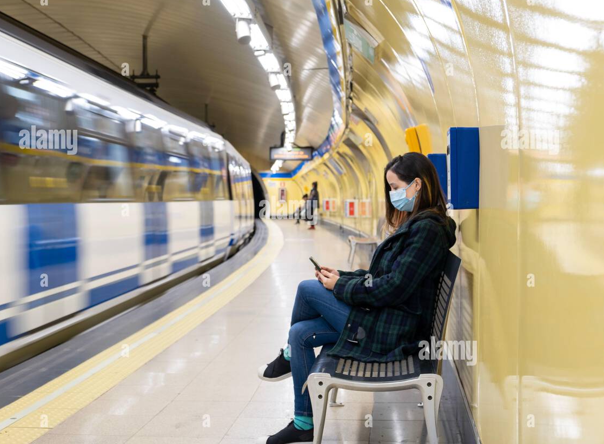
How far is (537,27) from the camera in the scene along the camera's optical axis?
6.20 ft

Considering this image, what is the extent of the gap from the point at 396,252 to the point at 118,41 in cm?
1255

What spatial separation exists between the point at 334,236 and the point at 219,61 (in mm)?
8930

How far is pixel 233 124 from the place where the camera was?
28.9 meters

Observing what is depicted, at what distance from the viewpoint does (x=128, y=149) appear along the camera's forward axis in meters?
7.18

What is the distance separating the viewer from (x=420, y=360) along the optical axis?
10.4ft

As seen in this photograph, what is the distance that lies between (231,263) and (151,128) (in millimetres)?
5799

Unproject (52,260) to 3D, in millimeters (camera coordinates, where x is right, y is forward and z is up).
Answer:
(-2051, 5181, -320)

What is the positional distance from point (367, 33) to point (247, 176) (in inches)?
561

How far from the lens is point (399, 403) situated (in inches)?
166

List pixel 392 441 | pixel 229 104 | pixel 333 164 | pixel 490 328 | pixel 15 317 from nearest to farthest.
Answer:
pixel 490 328 → pixel 392 441 → pixel 15 317 → pixel 229 104 → pixel 333 164

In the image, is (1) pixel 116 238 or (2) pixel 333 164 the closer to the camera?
(1) pixel 116 238

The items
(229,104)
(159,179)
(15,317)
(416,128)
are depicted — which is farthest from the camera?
(229,104)

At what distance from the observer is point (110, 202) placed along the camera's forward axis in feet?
21.5

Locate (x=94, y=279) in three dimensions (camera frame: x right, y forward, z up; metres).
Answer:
(-2.01, 6.12, -0.56)

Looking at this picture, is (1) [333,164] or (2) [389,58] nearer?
(2) [389,58]

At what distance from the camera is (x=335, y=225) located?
30.2 metres

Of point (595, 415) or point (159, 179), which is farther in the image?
point (159, 179)

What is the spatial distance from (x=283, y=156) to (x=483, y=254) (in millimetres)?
26458

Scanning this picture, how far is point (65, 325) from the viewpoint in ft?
18.5

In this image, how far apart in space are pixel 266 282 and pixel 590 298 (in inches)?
339

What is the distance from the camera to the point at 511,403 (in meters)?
2.34

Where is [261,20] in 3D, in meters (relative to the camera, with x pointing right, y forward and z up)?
(-0.58, 9.27, 2.91)
